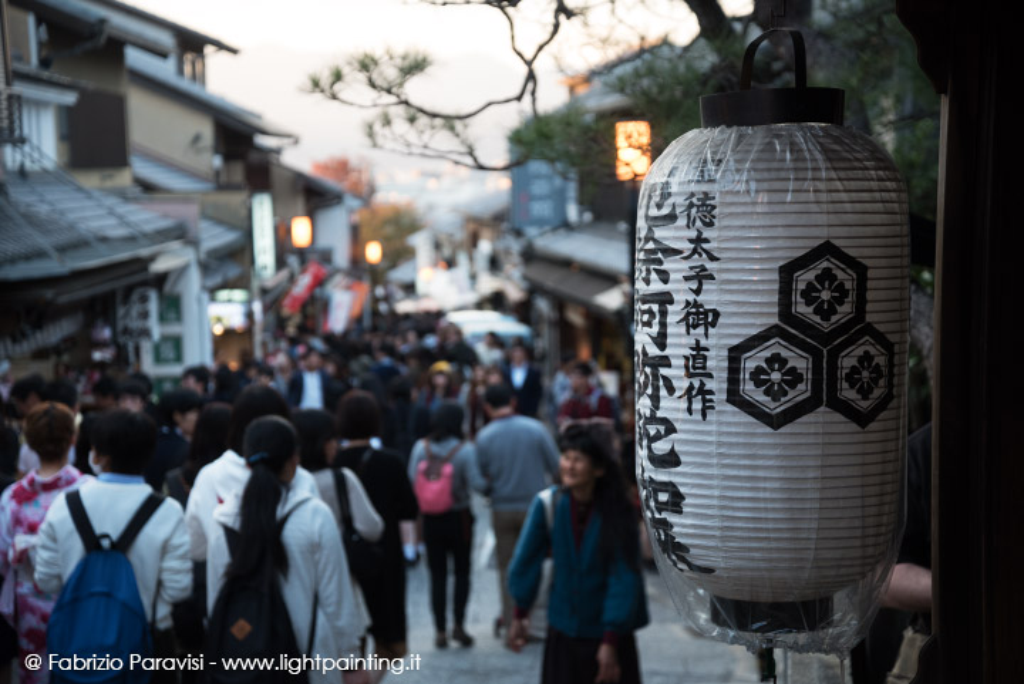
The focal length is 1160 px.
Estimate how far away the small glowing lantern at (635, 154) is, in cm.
641.0
